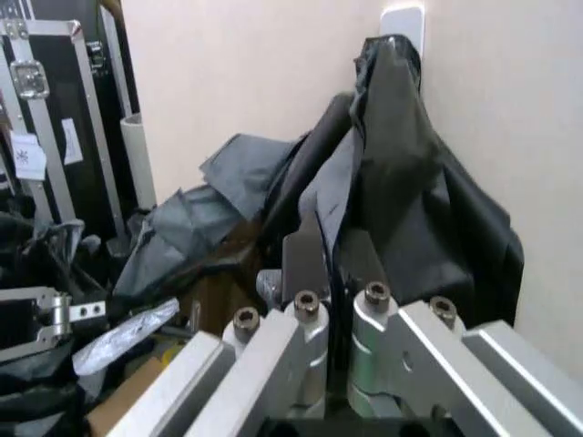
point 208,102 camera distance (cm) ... 56.6
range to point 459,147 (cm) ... 34.6
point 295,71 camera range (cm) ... 44.4
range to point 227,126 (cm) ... 55.4
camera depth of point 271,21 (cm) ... 44.5
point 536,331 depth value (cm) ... 34.8
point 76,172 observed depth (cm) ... 99.4
